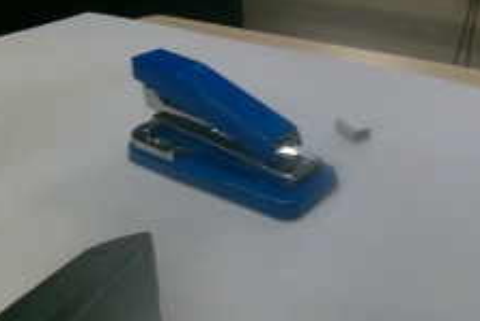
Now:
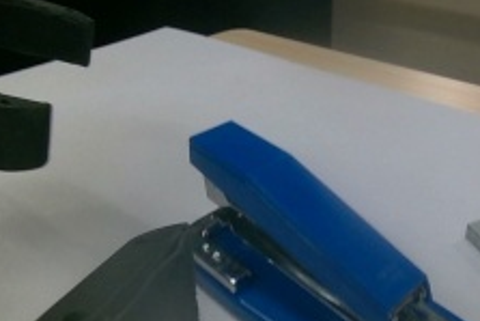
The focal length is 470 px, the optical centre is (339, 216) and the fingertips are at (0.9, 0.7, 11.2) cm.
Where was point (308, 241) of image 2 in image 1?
[219, 110]
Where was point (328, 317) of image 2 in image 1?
[235, 162]
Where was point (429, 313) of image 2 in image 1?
[302, 154]
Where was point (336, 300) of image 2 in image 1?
[240, 148]
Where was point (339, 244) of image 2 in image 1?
[239, 110]
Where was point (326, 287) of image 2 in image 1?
[232, 140]
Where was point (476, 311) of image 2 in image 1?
[339, 164]
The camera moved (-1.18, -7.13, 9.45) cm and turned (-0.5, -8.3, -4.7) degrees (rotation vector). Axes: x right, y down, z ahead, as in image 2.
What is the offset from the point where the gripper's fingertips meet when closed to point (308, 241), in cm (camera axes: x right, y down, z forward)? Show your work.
Same point in image 1: (219, 110)
Lens distortion: small
Without the rotation = (219, 110) rotated by (0.5, 8.3, 4.7) degrees = (298, 102)
Shift in y = 102 - 241 = -139 px
Pixels from centre = 102 - 216 = -114 px
Depth = (focal length * move down - pixels from centre * move ahead) / shift = (470 * (-7.13) - (-114) * 9.45) / (-139) = (-3351.1 - (-1077.3)) / (-139) = -2273.8 / (-139) = 16.4 cm
Right of the camera = (x - centre x) * depth / focal length = (308 - 339) * 16.4 / 470 = -1.1 cm
Down from the camera = (y - centre y) * depth / focal length = (241 - 216) * 16.4 / 470 = 0.9 cm
Offset = (right, down, depth) - fingertips = (-1.1, 0.9, 16.4) - (0.9, 0.7, 11.2) = (-2.0, 0.2, 5.2) cm
Would the fingertips close on that exact spot? no
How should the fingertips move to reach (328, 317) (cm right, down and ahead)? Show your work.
Same point in image 1: (235, 162)
Lens distortion: small
Without the rotation = (235, 162) rotated by (0.5, 8.3, 4.7) degrees = (309, 154)
Shift in y = 154 - 317 = -163 px
Pixels from centre = 154 - 216 = -62 px
Depth = (focal length * move down - pixels from centre * move ahead) / shift = (470 * (-7.13) - (-62) * 9.45) / (-163) = (-3351.1 - (-585.9)) / (-163) = -2765.2 / (-163) = 17.0 cm
Right of the camera = (x - centre x) * depth / focal length = (328 - 339) * 17.0 / 470 = -0.4 cm
Down from the camera = (y - centre y) * depth / focal length = (317 - 216) * 17.0 / 470 = 3.7 cm
Offset = (right, down, depth) - fingertips = (-0.4, 3.7, 17.0) - (0.9, 0.7, 11.2) = (-1.3, 3.0, 5.8) cm
Would the fingertips close on that exact spot? no
